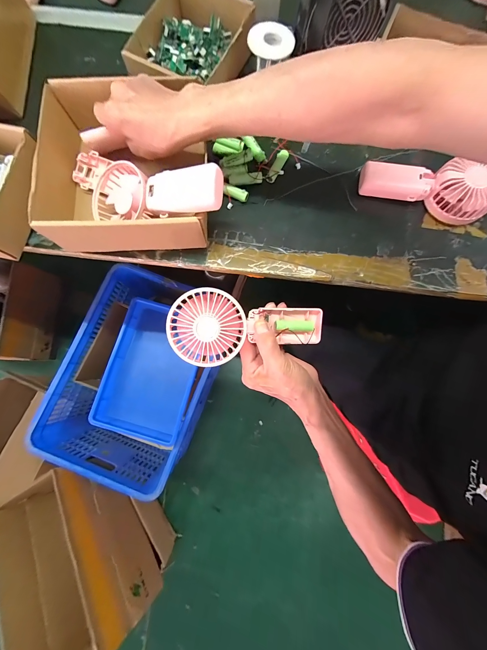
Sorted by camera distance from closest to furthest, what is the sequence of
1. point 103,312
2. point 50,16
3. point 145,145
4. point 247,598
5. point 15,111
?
1. point 145,145
2. point 15,111
3. point 50,16
4. point 103,312
5. point 247,598

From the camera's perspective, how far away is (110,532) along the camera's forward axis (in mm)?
672

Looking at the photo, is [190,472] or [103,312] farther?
[190,472]

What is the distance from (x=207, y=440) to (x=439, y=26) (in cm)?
114.8

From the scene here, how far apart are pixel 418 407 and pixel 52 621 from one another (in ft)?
3.261

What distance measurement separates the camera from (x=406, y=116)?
218 millimetres

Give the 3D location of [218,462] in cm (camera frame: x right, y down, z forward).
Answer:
(-9.7, 53.4, 94.1)

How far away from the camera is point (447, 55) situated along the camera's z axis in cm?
18.8

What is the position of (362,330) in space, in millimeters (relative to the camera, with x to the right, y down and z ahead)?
(230, 10, 467)

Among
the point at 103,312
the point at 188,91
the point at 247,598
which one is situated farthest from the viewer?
the point at 247,598

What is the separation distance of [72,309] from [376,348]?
1.115 m

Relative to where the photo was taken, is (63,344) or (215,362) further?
(63,344)

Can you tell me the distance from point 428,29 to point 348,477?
63.1cm

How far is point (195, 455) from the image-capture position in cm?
93.2

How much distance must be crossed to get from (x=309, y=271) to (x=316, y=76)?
0.647 feet

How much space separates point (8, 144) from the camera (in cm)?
33.7

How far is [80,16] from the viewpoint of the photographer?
0.408 meters

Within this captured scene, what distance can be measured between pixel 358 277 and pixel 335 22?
34.3 cm

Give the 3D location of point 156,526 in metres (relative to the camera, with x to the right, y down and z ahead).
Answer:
(-0.286, 0.656, 0.792)

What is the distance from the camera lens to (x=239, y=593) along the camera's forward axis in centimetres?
89.1

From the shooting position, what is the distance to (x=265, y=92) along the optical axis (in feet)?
0.766

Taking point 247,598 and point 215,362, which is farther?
point 247,598

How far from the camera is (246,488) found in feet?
3.012
